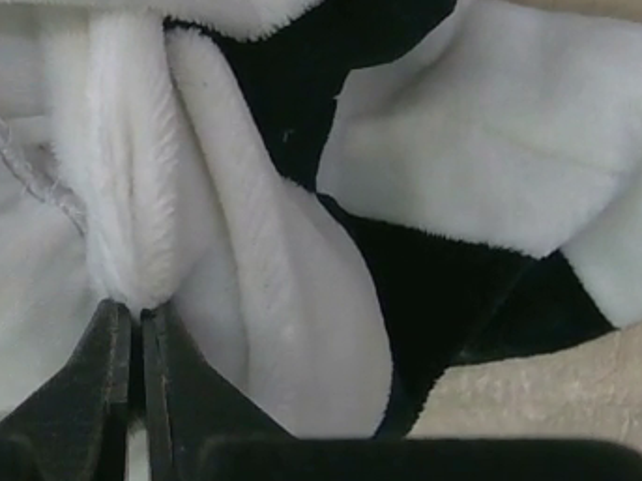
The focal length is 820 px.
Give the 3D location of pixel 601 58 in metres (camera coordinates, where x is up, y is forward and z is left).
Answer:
(0.044, 0.209, -0.066)

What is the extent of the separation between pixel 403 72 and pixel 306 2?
5.1 centimetres

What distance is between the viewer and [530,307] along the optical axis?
229 mm

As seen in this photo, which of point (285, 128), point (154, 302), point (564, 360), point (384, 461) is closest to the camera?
point (384, 461)

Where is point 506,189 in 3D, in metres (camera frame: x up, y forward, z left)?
(0.013, 0.217, -0.045)

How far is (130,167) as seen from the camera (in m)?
0.14

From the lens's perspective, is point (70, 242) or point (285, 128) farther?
point (285, 128)

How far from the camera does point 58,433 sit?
82 millimetres

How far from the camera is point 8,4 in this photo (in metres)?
0.14

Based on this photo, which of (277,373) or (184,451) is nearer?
(184,451)

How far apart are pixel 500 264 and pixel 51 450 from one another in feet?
0.53

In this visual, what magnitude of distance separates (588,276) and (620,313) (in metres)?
0.01

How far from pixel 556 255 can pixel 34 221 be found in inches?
5.42

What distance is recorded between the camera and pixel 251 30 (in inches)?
6.23

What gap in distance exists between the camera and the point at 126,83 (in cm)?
13.7

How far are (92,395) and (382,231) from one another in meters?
0.14

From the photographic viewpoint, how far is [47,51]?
5.52 inches

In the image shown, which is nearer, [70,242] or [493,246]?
[70,242]

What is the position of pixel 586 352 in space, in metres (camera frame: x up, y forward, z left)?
(-0.031, 0.248, -0.072)

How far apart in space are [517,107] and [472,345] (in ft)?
0.21

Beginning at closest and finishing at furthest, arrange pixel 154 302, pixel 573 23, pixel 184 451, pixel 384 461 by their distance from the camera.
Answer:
pixel 384 461 < pixel 184 451 < pixel 154 302 < pixel 573 23

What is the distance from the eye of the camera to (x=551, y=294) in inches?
8.96

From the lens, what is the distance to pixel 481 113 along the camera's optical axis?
0.705 feet
